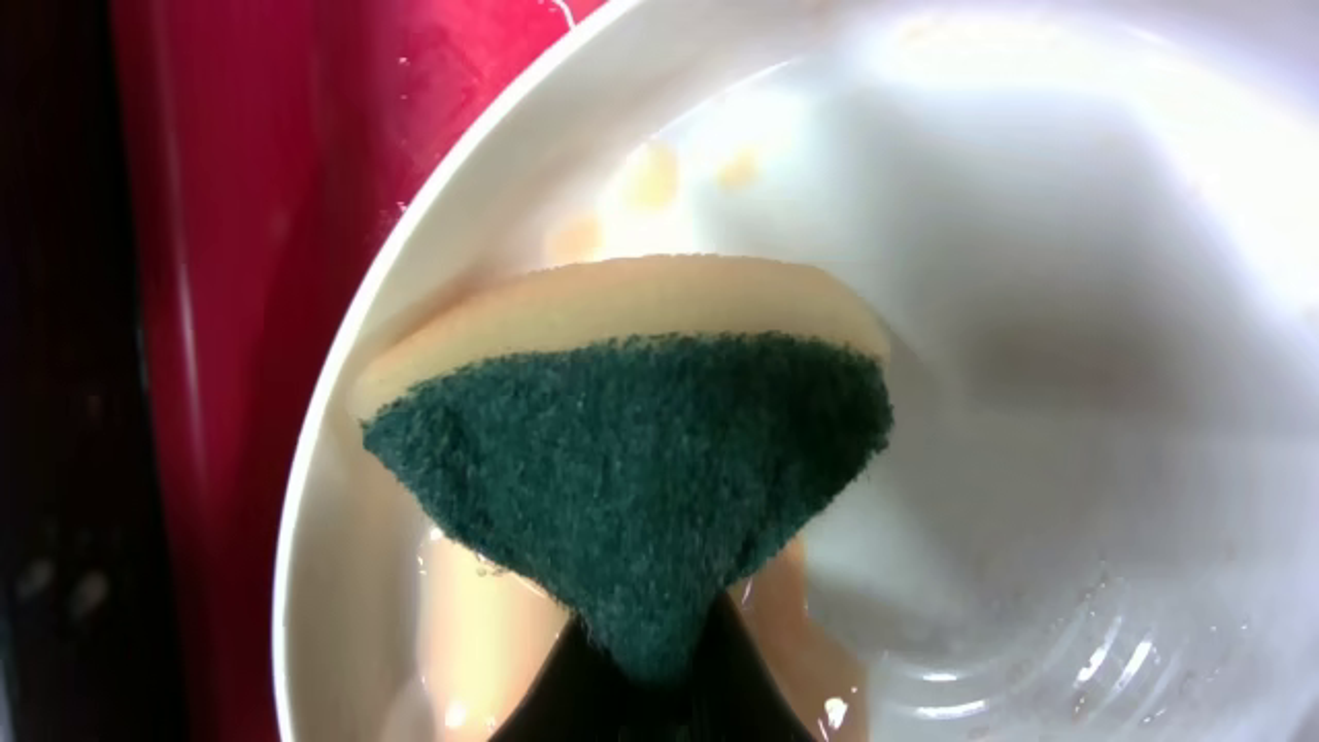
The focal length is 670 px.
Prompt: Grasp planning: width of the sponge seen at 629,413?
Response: 0.047 m

